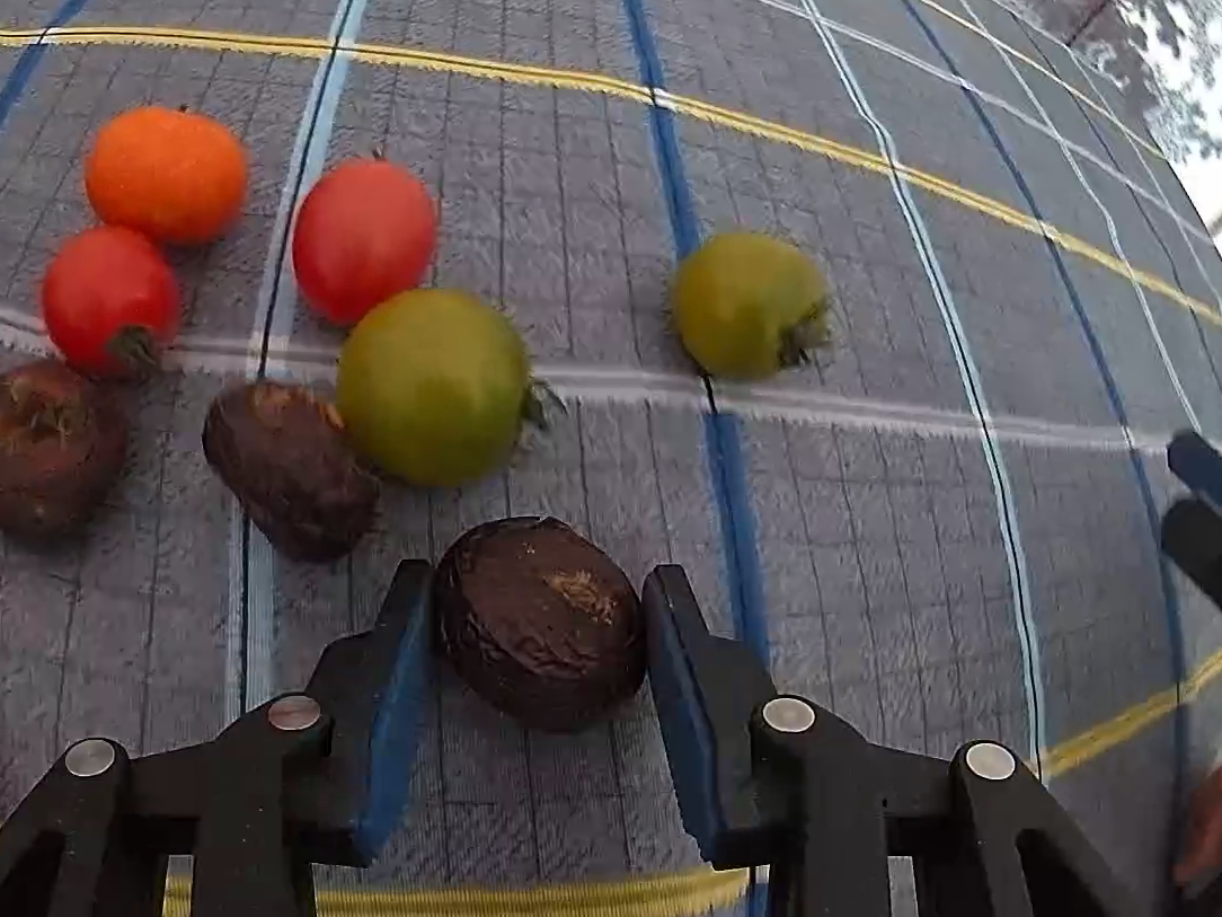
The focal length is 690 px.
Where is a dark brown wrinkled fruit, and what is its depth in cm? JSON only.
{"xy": [541, 623], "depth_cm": 10.4}
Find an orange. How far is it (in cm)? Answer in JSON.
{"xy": [166, 175], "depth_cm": 12.1}
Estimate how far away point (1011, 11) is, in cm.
44.9
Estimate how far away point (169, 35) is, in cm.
17.4
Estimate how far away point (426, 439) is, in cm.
11.4
